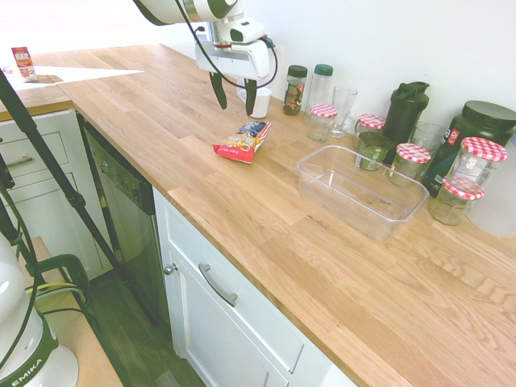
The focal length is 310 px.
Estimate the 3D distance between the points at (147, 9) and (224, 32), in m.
0.153
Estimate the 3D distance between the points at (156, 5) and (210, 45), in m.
0.173
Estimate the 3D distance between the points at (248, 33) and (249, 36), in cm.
0.7
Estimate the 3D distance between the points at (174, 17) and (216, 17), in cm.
8.0
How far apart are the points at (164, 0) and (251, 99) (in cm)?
27.6
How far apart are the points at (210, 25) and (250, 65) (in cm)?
11.3
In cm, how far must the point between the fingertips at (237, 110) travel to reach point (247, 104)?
5.7
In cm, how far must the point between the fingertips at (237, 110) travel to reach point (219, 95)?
5.7
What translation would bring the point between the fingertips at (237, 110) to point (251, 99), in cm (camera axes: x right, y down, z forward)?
3.8, -1.1, -5.4
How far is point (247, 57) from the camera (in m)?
0.670
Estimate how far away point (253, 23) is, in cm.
65.4
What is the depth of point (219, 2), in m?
0.537
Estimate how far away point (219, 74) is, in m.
0.765
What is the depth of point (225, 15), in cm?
56.7
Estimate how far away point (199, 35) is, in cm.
73.2
